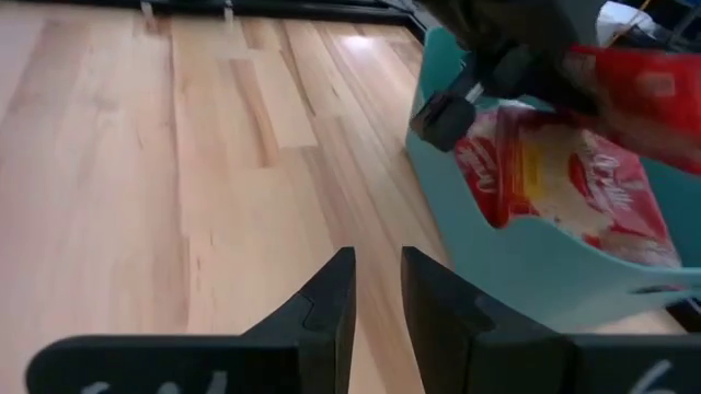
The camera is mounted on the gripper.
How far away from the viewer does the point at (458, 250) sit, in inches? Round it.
11 in, roughly.

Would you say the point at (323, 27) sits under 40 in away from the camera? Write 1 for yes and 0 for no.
1

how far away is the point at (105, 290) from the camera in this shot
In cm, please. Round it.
Looks like 23 cm.

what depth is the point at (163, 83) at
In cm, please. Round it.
That's 38 cm.

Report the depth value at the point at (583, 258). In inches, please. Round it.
Estimated at 7 in.

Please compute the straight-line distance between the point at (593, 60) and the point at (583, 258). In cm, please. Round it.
It's about 12 cm.

